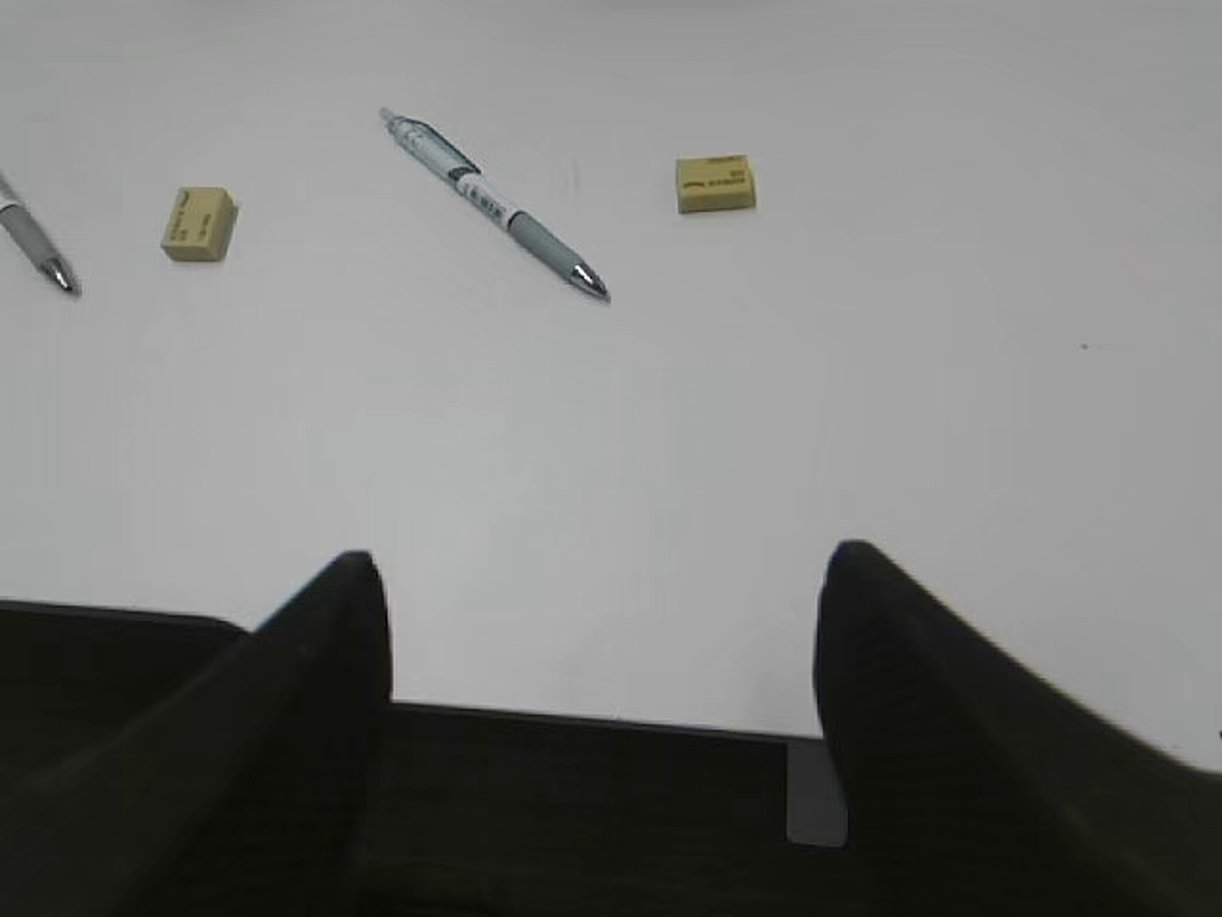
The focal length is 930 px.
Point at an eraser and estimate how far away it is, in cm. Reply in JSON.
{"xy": [718, 182], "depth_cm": 40.5}
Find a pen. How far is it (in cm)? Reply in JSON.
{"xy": [417, 138], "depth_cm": 42.8}
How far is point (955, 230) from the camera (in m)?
0.401
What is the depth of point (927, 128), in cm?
42.7
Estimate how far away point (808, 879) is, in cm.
93.2
